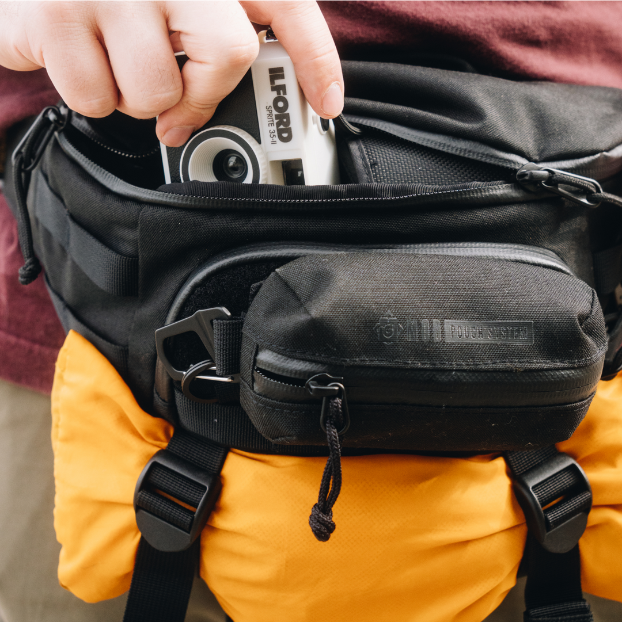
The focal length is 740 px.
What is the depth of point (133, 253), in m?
0.31
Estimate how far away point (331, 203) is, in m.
0.29
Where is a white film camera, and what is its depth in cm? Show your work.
Position in the image: (260, 132)
Edge pixels: (164, 171), (313, 110)
Size in the image = sqrt((313 - 164)**2 + (171 - 110)**2) = 161 px
Real size ~ 6.4 cm
Distance = focal length * real size / size in the image = 740 * 6.4 / 161 = 29.4 cm
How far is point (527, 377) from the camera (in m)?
0.26
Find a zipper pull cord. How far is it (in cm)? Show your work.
Position in the image: (22, 182)
Edge pixels: (20, 282), (45, 108)
Size in the image = sqrt((45 - 20)**2 + (282 - 108)**2) = 176 px
Real size ~ 8.0 cm
Distance = focal length * real size / size in the image = 740 * 8.0 / 176 = 33.6 cm
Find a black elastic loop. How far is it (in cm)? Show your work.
Position in the image: (329, 476)
Edge pixels: (321, 540), (338, 397)
Size in the image = sqrt((338 - 321)**2 + (540 - 397)**2) = 144 px
Real size ~ 5.1 cm
Distance = focal length * real size / size in the image = 740 * 5.1 / 144 = 26.2 cm
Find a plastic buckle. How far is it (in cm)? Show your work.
Position in the image: (539, 516)
Edge pixels: (546, 460), (561, 552)
Size in the image = sqrt((561 - 546)**2 + (552 - 460)**2) = 93 px
Real size ~ 3.9 cm
Distance = focal length * real size / size in the image = 740 * 3.9 / 93 = 31.0 cm
